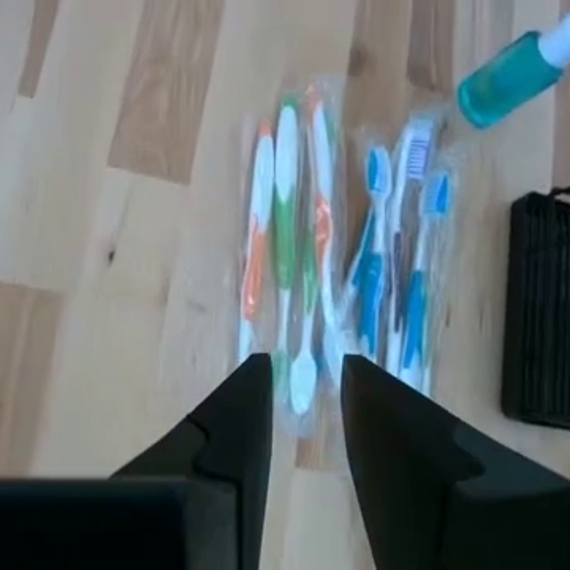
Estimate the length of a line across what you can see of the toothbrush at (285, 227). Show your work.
Real size: about 17.5 cm
Edge pixels: (284, 388), (287, 100)
Size in the image = sqrt((287 - 284)^2 + (388 - 100)^2) = 288 px
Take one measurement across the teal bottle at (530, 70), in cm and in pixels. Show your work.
Real size: about 3.5 cm
Edge pixels: (512, 44), (544, 90)
Size in the image = sqrt((544 - 512)^2 + (90 - 44)^2) = 56 px
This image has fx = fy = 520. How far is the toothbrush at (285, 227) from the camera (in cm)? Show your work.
Depth = focal length * real size / size in the image = 520 * 17.5 / 288 = 31.6 cm
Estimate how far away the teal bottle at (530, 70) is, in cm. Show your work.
Depth = focal length * real size / size in the image = 520 * 3.5 / 56 = 32.5 cm
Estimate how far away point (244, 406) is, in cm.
7.8
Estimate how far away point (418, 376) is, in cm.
30.4
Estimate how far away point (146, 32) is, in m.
0.298
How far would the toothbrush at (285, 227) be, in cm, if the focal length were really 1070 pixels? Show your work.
Depth = focal length * real size / size in the image = 1070 * 17.5 / 288 = 65.0 cm
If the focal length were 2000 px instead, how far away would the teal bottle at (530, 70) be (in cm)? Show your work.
Depth = focal length * real size / size in the image = 2000 * 3.5 / 56 = 125.0 cm
